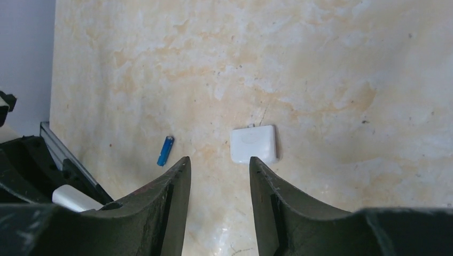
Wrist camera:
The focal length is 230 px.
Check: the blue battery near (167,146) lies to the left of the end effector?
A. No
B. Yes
B. Yes
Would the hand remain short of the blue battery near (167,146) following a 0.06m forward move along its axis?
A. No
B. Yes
B. Yes
